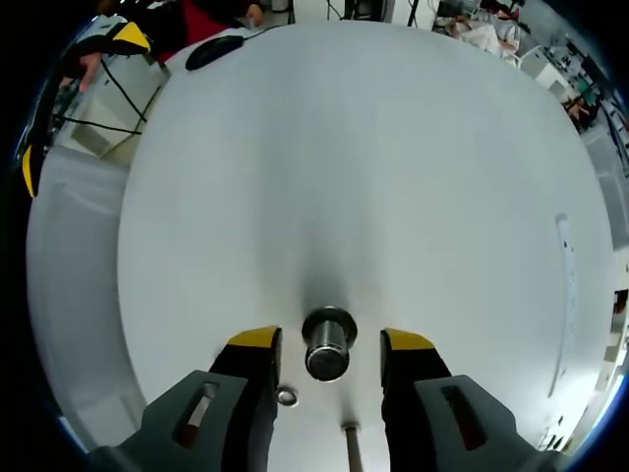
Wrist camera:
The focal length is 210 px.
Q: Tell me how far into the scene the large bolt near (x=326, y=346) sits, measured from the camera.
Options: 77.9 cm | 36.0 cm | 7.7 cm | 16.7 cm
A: 7.7 cm
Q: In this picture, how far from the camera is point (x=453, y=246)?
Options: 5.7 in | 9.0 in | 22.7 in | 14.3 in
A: 5.7 in
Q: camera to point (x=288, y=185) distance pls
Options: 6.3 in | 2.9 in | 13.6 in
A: 6.3 in
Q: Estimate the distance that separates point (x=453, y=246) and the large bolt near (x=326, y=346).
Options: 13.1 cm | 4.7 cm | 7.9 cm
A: 13.1 cm
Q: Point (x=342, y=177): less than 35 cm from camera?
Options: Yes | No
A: Yes
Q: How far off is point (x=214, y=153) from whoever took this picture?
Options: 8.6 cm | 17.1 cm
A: 17.1 cm
